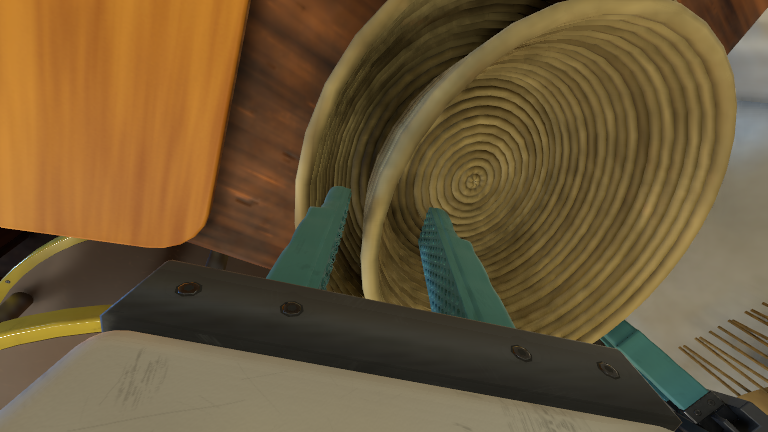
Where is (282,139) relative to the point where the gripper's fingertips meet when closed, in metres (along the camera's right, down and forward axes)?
(-0.085, -0.064, 0.080)

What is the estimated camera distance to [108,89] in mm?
208

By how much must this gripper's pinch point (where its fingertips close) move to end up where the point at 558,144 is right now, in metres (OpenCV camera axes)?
(0.174, -0.072, 0.138)

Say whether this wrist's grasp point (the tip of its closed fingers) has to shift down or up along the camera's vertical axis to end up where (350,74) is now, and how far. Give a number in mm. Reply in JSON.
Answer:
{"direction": "up", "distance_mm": 80}

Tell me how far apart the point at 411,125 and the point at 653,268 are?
10.53 inches

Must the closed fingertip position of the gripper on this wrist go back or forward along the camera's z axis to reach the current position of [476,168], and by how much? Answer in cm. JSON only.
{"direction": "forward", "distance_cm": 12.7}

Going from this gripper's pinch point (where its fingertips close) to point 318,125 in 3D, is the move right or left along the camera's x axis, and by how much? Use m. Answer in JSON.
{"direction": "left", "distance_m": 0.039}

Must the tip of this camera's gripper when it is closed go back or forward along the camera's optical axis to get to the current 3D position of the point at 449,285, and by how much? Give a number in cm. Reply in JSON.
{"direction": "back", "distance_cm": 6.7}

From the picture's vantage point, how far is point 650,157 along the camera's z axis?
0.27 m

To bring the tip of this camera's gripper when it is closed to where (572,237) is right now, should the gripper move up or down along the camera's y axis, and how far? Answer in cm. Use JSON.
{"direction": "down", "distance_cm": 2.2}

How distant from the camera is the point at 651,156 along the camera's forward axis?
0.27 m

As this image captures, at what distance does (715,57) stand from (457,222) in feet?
0.69

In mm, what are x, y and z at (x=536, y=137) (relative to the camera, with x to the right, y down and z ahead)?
(149, -77, 316)

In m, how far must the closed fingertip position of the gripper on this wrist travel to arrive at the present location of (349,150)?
0.11

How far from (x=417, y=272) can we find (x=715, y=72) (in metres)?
0.25

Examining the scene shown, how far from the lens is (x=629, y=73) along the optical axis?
231 mm

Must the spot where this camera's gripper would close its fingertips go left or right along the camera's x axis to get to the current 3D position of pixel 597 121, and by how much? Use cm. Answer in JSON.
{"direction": "right", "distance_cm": 18.6}

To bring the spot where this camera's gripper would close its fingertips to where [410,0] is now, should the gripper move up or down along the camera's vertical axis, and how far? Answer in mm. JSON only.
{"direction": "up", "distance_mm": 116}

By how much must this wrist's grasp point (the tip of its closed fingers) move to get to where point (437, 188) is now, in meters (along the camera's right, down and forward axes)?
(0.050, -0.027, 0.125)

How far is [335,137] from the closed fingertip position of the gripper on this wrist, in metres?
0.09
